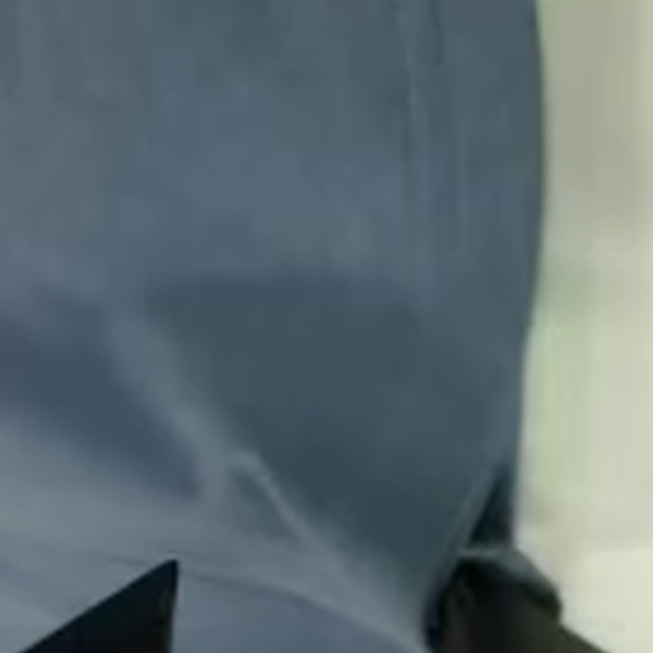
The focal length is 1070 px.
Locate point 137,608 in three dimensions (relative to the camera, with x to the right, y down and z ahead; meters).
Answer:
(-0.030, 0.044, 0.165)

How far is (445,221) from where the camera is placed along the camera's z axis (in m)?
0.172

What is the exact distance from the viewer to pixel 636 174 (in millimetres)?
161

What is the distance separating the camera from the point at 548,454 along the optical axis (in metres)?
0.186

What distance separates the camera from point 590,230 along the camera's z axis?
16.8 centimetres

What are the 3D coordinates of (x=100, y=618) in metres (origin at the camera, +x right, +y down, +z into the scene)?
(-0.035, 0.045, 0.161)

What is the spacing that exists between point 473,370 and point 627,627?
6.1 cm

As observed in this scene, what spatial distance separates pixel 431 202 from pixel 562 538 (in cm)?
6.8

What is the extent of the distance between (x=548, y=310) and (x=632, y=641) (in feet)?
0.233

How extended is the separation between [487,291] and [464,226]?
1.2 cm

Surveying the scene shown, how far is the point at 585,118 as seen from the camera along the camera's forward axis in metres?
0.161

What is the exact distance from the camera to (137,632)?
0.157 metres

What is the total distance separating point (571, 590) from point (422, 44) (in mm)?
103

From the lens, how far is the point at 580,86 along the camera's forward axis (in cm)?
15.9

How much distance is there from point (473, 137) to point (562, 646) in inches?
3.02

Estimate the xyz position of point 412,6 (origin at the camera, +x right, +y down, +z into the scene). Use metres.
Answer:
(0.012, -0.046, 0.158)

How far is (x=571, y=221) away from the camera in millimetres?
168

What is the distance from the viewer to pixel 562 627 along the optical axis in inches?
6.31
